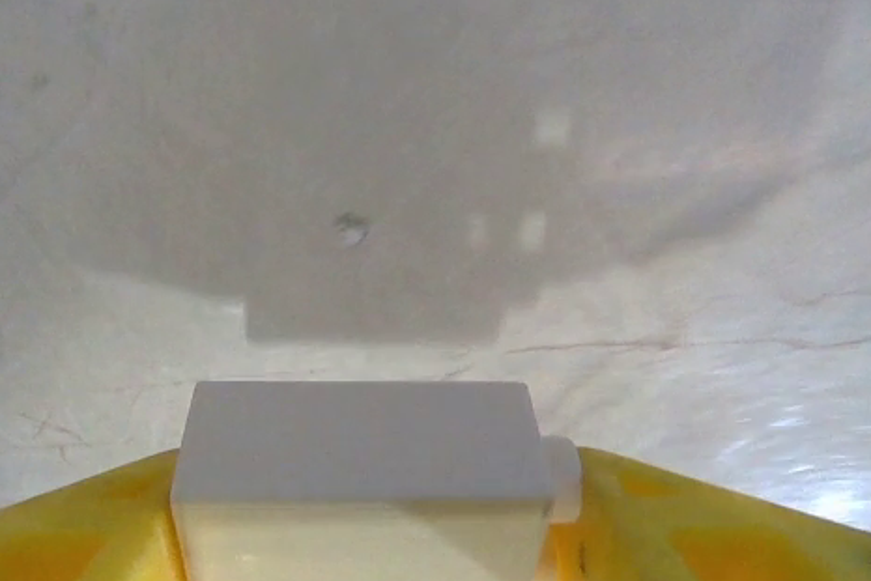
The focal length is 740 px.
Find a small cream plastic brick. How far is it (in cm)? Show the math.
Position in the image: (357, 518)
Edge pixels: (176, 519), (552, 519)
Apparent size = 552 − 176 = 376 px
Actual size ≈ 3.9 cm
Depth = focal length × actual size ÷ apparent size = 740 × 3.9 ÷ 376 = 7.7 cm
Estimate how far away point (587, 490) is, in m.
0.079
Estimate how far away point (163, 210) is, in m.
0.101
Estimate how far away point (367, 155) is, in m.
0.098
